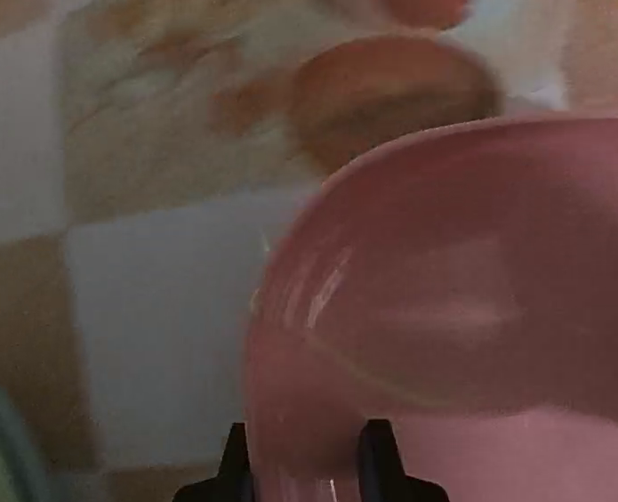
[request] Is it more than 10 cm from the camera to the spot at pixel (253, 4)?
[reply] Yes
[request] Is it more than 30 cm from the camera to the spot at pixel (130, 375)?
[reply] No
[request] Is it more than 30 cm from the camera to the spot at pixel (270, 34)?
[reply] No
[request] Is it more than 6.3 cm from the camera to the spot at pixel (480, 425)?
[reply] Yes
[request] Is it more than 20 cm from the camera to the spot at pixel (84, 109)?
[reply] No
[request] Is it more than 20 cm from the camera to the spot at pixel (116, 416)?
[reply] No
